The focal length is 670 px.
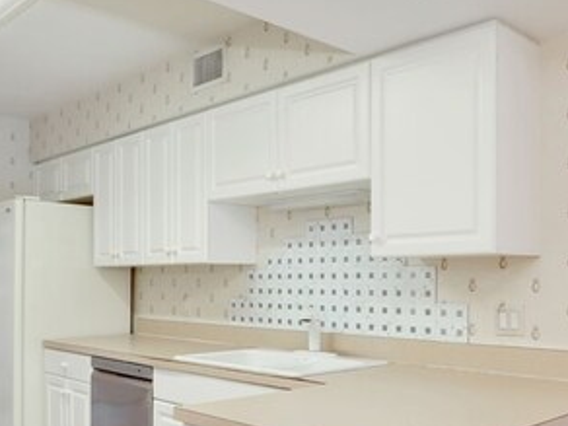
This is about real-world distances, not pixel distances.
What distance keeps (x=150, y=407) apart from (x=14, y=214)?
1601mm

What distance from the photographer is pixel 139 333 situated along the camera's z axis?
4320mm

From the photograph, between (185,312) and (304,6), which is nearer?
(304,6)

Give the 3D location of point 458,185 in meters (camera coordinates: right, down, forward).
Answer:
(0.61, -0.09, 2.46)

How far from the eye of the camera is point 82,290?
13.7ft

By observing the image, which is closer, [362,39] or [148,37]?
[362,39]

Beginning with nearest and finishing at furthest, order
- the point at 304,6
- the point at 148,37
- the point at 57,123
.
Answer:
the point at 304,6, the point at 148,37, the point at 57,123

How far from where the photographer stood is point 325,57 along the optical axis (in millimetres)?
2937

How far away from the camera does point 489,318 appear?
105 inches

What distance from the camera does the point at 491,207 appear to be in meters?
2.36

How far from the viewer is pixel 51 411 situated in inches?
152

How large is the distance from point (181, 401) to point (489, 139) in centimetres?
166

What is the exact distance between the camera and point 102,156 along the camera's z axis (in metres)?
4.18

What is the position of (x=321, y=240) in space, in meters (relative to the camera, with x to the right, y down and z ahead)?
(0.18, 0.14, 3.28)

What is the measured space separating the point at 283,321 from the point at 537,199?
55.3 inches

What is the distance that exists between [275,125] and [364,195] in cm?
52

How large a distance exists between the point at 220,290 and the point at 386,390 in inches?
69.2

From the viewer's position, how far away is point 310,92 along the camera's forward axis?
2.99 metres

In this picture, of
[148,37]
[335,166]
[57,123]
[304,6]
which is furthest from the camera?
[57,123]

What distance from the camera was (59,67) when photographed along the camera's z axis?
3817mm

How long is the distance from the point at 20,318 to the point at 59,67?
1480 millimetres

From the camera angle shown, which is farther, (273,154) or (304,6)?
(273,154)

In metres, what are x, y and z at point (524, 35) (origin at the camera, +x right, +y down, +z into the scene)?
(0.86, -0.63, 2.58)
